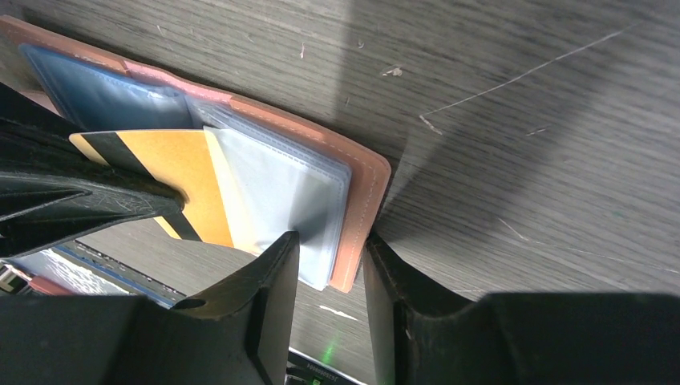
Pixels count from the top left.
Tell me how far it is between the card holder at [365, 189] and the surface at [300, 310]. It comes to 0.167 m.
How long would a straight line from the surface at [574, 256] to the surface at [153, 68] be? 0.154 m
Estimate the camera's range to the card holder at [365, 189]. That's 0.117 m.
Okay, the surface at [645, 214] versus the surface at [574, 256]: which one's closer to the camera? Looks like the surface at [645, 214].
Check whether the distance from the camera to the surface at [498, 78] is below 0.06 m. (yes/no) No.
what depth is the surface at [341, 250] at The surface at [341, 250] sits about 0.148 m away.
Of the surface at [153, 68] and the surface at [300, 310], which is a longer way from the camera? It would be the surface at [300, 310].
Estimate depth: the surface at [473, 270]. That's 0.137 m.
